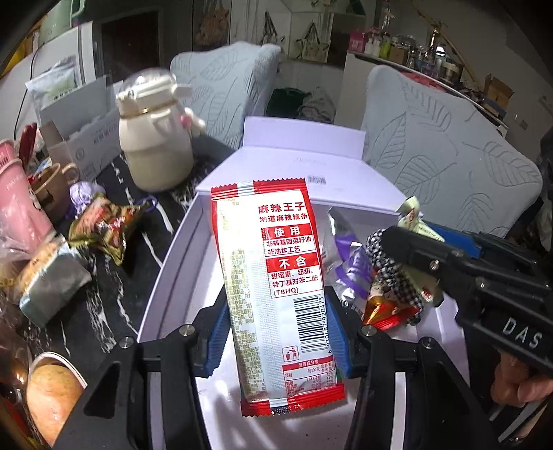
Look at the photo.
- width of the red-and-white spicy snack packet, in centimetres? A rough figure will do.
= 5
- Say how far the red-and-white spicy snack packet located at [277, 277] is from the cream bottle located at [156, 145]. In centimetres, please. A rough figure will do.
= 21
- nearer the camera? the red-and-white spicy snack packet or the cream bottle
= red-and-white spicy snack packet
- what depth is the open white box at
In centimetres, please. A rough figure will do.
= 14
